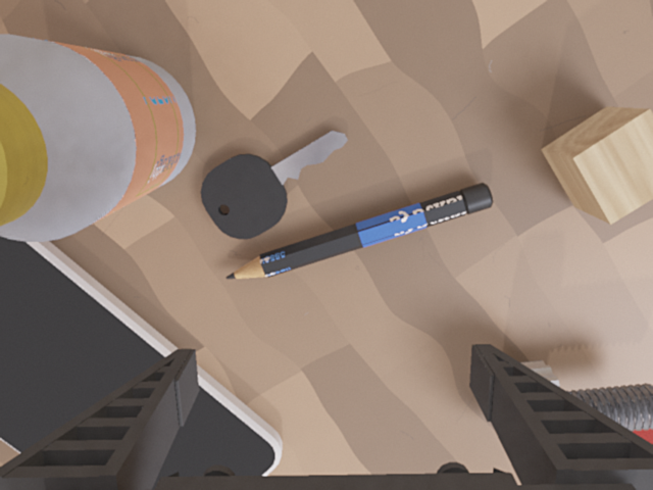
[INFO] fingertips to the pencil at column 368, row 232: Right by 1 cm, then up by 2 cm, then forward by 6 cm
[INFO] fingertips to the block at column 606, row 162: 10 cm
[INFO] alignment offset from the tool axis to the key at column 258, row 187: Left by 3 cm, then up by 3 cm
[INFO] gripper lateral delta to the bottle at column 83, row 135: Left by 5 cm
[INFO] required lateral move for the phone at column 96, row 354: Left
